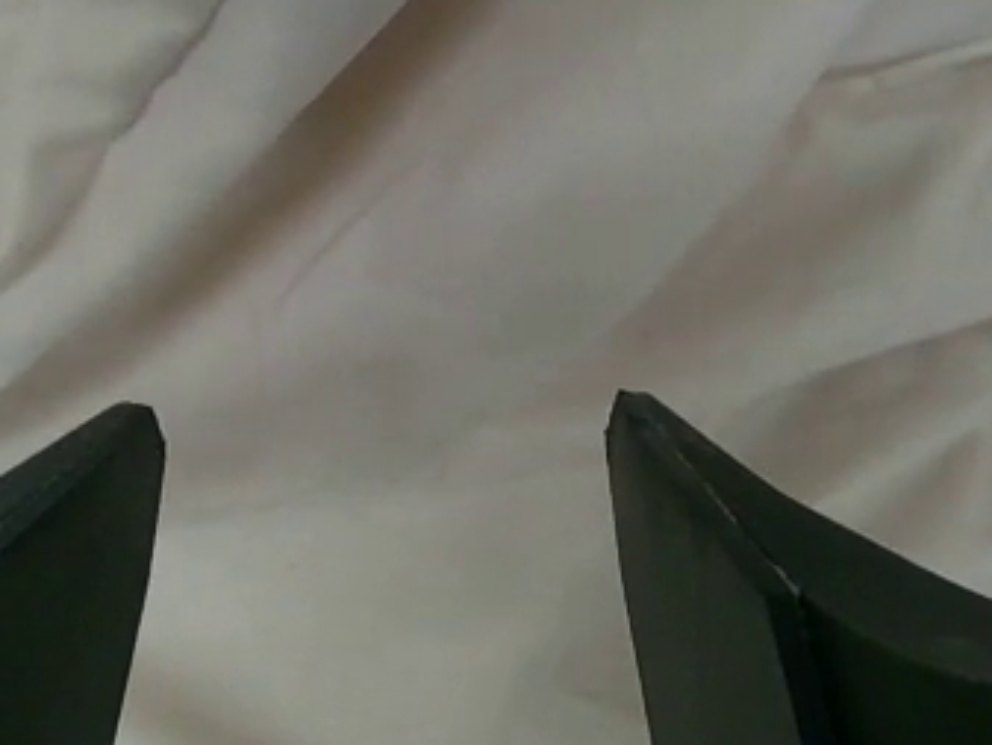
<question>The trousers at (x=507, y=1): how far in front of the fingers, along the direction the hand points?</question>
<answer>10.9 cm.</answer>
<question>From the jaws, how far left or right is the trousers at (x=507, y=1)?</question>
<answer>Right by 2.2 cm.</answer>
